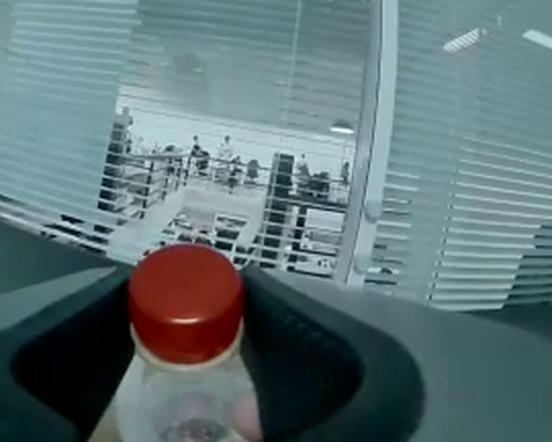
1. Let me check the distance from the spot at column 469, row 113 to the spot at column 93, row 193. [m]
0.777
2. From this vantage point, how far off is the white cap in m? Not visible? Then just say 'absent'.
absent
